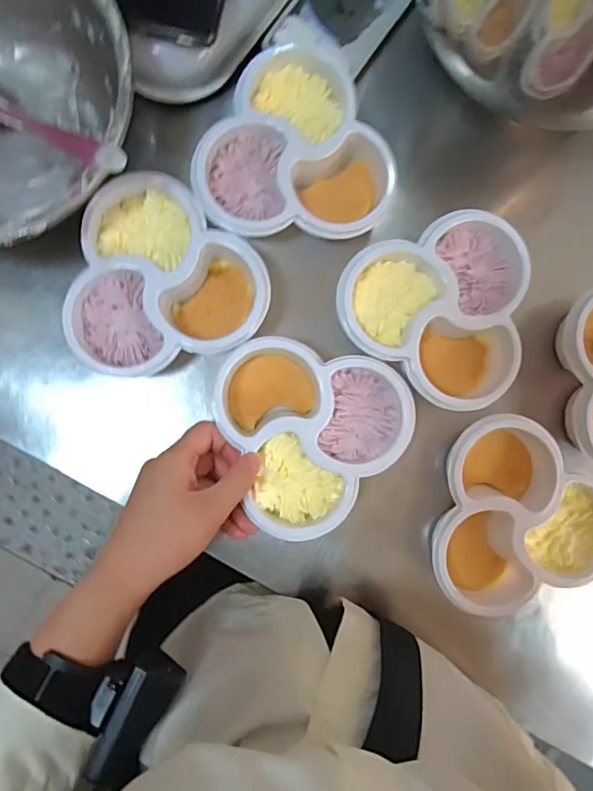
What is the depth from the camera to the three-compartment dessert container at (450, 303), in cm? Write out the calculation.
Opposite edges: (454, 210), (454, 412)
Physical size parallel to the image plane ≈ 15.3 cm
Size in pixels = 412 - 210 = 202 px
Focal length ≈ 500 px
Depth = focal length * physical size / size in pixels = 500 * 15.3 / 202 = 37.9 cm
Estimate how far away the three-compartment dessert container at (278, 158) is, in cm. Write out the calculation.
Opposite edges: (189, 171), (396, 170)
Physical size parallel to the image plane ≈ 15.5 cm
Size in pixels = sqrt((396 - 189)^2 + (171 - 170)^2) = 207 px
Depth = focal length * physical size / size in pixels = 500 * 15.5 / 207 = 37.4 cm
